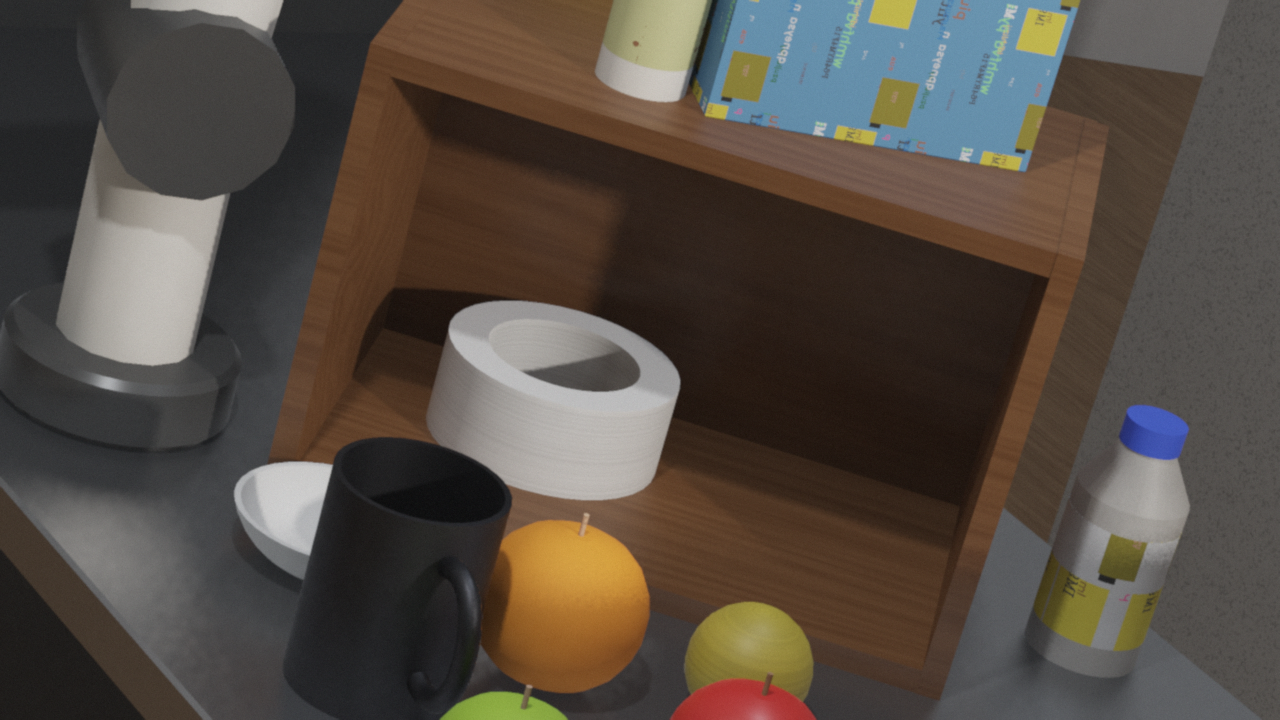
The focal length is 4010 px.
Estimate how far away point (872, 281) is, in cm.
198.4
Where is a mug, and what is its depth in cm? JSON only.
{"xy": [396, 581], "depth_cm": 166.4}
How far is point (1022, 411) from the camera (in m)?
1.79
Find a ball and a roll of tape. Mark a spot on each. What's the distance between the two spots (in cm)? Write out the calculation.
Ball: at (750, 649), depth ~ 174.1 cm
Roll of tape: at (553, 399), depth ~ 189.3 cm
Gap in the image plane ~ 13.9 cm
Depth gap = 189.3 - 174.1 = 15.2 cm
Total distance = sqrt(gap in the image plane**2 + depth gap**2) = sqrt(13.9**2 + 15.2**2) = 20.6 cm
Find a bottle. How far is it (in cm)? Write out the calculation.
Pixel: (1113, 549)
Edge pixels: (1072, 670), (1161, 409)
Size in the image = sqrt((1161 - 1072)**2 + (670 - 409)**2) = 276 px
Real size ~ 13.2 cm
Distance = focal length * real size / size in the image = 4010 * 13.2 / 276 = 191.8 cm
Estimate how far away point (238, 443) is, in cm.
190.3
